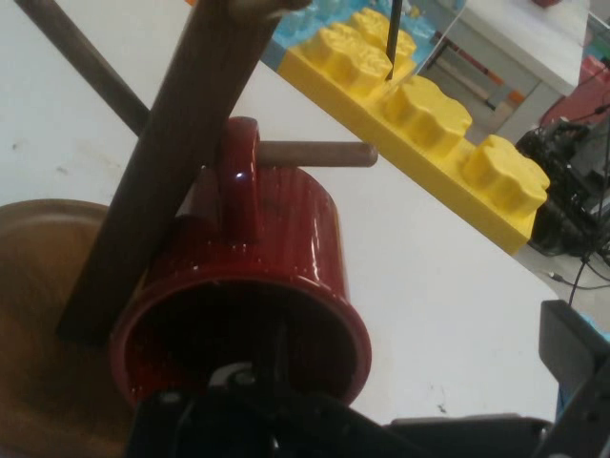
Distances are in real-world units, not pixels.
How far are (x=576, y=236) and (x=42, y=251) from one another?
1716mm

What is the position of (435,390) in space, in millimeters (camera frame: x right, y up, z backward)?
(85, -108, -385)

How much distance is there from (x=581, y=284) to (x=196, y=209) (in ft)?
6.00

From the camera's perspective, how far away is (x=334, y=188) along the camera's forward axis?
488 millimetres

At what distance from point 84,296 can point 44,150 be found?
14.9 cm

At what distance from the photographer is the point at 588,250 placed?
179.8 cm

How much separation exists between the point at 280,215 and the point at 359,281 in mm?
207

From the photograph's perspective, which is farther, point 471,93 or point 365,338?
point 471,93

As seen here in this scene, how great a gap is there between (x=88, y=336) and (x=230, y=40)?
16.2 centimetres

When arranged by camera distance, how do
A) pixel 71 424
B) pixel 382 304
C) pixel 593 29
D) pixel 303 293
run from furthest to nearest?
1. pixel 593 29
2. pixel 382 304
3. pixel 71 424
4. pixel 303 293

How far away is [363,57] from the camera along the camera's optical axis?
2.816ft

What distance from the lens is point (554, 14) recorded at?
158.0 centimetres

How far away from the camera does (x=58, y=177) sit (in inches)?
13.78

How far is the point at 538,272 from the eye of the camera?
67.86 inches

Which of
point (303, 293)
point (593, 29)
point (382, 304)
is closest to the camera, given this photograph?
point (303, 293)

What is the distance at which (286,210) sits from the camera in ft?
0.76

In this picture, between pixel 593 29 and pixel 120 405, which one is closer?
pixel 120 405

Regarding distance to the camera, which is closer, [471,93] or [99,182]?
[99,182]

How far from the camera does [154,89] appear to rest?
0.46 meters

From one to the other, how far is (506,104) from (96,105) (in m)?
2.41

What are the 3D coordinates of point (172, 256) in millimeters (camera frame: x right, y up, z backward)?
(-49, -10, -214)

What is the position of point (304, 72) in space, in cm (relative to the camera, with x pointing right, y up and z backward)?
(-0.3, 22.6, -83.6)

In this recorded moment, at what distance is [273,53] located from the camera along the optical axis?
33.30 inches
